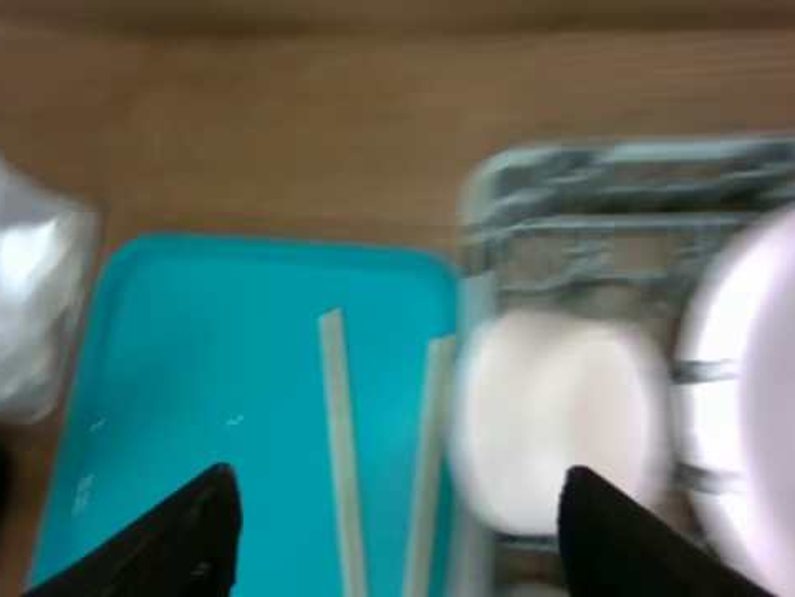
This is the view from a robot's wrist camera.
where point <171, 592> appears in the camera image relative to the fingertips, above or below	Below
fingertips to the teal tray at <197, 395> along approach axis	0.26 metres
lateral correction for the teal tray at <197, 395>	Left
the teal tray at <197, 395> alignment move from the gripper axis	0.15 metres left / 0.16 metres down
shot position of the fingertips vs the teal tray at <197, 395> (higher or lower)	Lower
